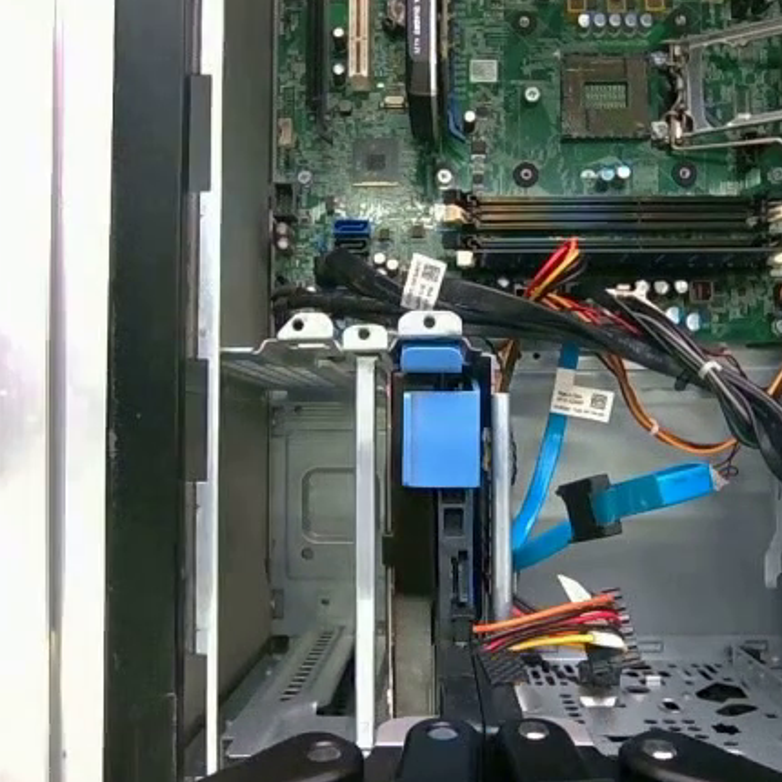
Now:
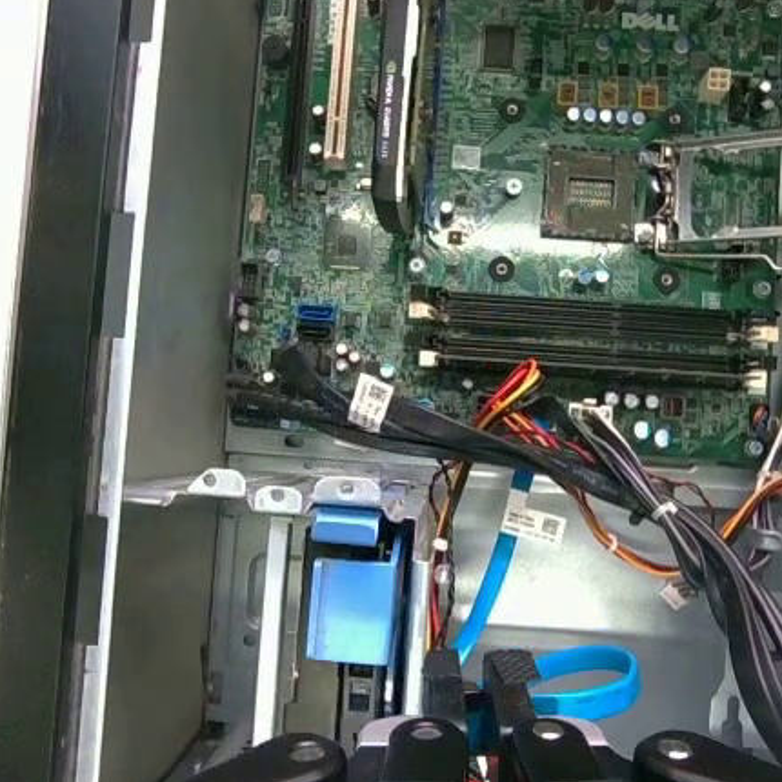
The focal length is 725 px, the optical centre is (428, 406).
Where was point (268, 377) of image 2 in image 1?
[311, 288]
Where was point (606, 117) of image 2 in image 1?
[615, 21]
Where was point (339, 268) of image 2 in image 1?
[369, 184]
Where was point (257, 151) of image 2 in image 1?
[281, 79]
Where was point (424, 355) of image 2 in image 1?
[461, 255]
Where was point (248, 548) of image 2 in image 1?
[299, 465]
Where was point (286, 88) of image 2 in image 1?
[304, 16]
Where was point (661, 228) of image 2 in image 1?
[675, 123]
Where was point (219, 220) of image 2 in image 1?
[256, 136]
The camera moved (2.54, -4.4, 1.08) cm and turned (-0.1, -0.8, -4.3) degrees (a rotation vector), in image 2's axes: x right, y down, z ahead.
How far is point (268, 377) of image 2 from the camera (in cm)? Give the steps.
Same point in image 1: (311, 288)
Lens distortion: small
Without the rotation = (311, 288) rotated by (0.1, 0.8, 4.3) degrees = (331, 279)
Disparity in y = 279 - 377 = -98 px
Pixels from centre = 279 - 406 = -127 px
Depth = (focal length * move down - pixels from centre * move ahead) / disparity = (725 * (-4.4) - (-127) * 1.08) / (-98) = (-3190 - (-137.16)) / (-98) = -3052.84 / (-98) = 31.2 cm
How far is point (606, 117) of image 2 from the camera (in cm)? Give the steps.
Same point in image 1: (615, 21)
Lens distortion: small
Without the rotation = (615, 21) rotated by (0.1, 0.8, 4.3) degrees = (655, 33)
Disparity in y = 33 - 117 = -84 px
Pixels from centre = 33 - 406 = -373 px
Depth = (focal length * move down - pixels from centre * move ahead) / disparity = (725 * (-4.4) - (-373) * 1.08) / (-84) = (-3190 - (-402.84)) / (-84) = -2787.16 / (-84) = 33.2 cm
